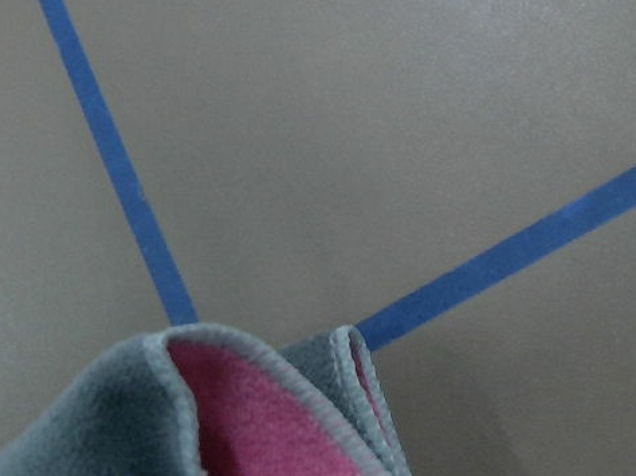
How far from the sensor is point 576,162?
0.591ft

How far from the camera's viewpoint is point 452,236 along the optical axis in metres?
0.19

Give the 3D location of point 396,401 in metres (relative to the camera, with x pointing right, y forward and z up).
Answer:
(0.024, 0.186, -0.049)

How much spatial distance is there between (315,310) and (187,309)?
0.153 feet

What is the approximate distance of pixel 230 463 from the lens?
0.598 ft

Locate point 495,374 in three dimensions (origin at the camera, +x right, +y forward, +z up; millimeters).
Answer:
(52, 178, -40)

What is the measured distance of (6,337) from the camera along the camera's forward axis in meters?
0.24

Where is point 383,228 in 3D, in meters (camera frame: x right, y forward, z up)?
(0.021, 0.197, 0.003)

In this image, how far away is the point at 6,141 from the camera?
25.7 centimetres

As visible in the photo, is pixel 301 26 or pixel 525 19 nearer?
pixel 525 19

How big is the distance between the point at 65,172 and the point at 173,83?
0.179ft

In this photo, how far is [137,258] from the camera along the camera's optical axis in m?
0.23

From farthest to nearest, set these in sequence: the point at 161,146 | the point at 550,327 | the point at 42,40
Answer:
the point at 42,40
the point at 161,146
the point at 550,327

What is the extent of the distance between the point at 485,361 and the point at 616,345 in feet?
0.12

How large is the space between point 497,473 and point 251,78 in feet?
0.50

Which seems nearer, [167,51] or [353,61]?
[353,61]

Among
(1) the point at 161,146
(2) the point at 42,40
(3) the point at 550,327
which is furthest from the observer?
(2) the point at 42,40

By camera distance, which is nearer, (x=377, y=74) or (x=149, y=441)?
(x=149, y=441)

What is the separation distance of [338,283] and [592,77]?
3.99 inches

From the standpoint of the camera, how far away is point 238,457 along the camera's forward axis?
182mm

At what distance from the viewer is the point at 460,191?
0.19 meters

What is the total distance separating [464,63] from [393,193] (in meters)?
0.05

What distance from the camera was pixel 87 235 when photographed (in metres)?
0.23
